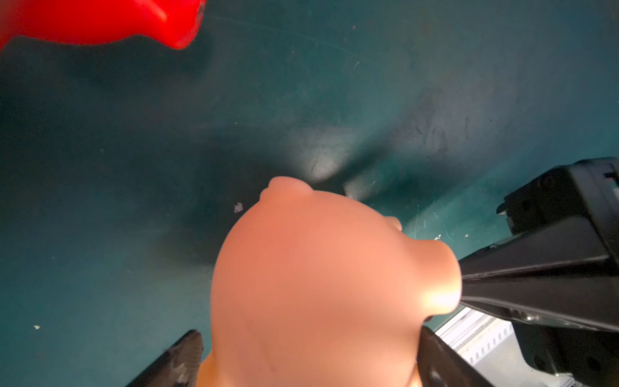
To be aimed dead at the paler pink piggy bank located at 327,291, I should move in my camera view up.
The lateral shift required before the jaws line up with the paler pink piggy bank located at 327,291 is 0.3 inches to the right.
